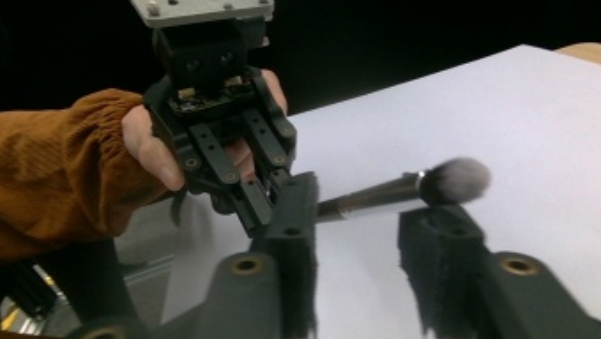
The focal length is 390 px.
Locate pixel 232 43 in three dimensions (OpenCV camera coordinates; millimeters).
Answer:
(-37, -69, 214)

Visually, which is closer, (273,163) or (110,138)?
(273,163)

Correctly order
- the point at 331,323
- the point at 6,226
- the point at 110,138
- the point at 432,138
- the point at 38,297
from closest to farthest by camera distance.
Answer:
the point at 331,323, the point at 110,138, the point at 6,226, the point at 432,138, the point at 38,297

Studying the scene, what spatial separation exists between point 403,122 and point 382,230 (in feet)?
0.605

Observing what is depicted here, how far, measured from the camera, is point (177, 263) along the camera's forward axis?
1.083 feet

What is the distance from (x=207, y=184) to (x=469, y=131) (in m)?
0.293

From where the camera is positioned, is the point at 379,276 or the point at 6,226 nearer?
the point at 379,276

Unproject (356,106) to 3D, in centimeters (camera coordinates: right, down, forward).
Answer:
(7.6, -8.4, 51.6)

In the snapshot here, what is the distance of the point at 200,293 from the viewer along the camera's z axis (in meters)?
0.292

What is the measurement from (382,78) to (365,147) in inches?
19.62

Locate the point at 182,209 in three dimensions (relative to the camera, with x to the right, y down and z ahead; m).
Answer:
(-0.122, 0.042, 0.407)

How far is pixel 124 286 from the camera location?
19.52 inches

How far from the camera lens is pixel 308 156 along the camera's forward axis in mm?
434

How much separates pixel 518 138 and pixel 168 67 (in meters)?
0.311

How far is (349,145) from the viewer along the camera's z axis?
0.429 meters

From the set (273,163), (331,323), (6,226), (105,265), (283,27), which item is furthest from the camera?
(283,27)

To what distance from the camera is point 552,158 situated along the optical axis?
31.3 cm

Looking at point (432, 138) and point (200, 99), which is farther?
point (432, 138)

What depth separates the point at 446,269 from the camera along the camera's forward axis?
0.067 metres

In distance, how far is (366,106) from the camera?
0.507 meters

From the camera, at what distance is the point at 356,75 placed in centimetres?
84.9

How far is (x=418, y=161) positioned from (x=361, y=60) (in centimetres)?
52.4

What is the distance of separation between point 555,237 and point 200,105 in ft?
0.793
